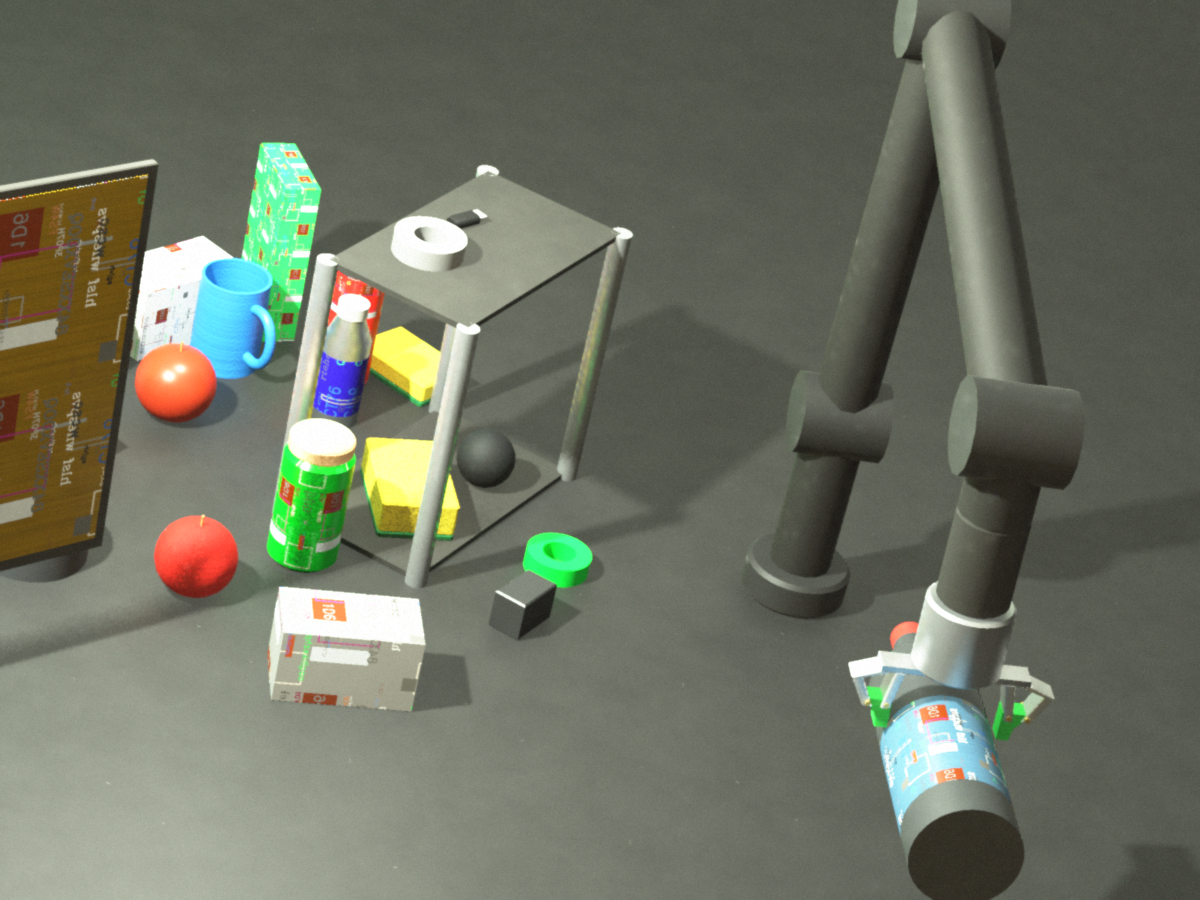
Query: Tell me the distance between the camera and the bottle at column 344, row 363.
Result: 3.35 metres
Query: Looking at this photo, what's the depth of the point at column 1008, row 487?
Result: 2.59 metres
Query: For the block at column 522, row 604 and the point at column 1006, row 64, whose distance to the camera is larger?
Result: The point at column 1006, row 64
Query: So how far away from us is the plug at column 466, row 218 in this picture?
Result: 3.20 metres
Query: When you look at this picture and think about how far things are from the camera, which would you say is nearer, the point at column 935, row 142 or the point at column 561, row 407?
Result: The point at column 935, row 142
